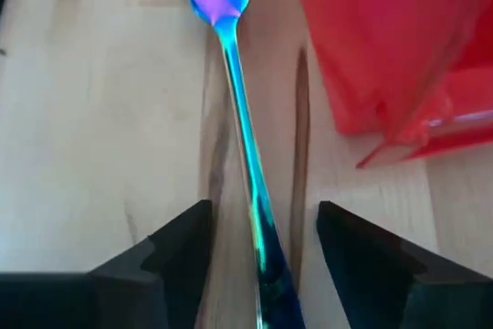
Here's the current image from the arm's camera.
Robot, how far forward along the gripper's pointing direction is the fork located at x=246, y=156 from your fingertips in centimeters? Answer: 0.6
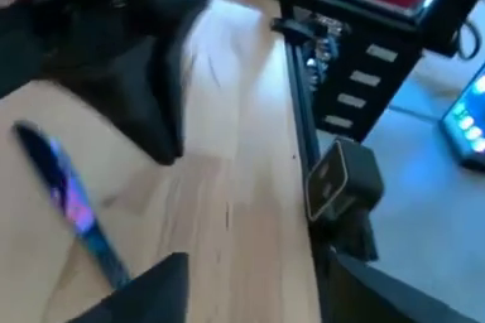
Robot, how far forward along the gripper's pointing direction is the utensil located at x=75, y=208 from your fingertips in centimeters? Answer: 12.3
